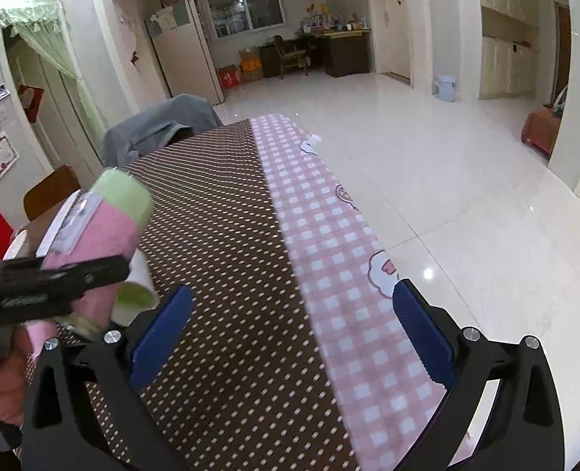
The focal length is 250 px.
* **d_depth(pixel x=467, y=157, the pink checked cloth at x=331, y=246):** 1.18 metres.
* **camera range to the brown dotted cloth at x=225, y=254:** 0.31 metres.
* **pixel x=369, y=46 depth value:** 2.84 metres.
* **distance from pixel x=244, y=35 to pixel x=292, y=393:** 5.07 metres.
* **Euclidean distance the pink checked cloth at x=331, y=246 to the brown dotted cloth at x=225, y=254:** 0.13 metres.
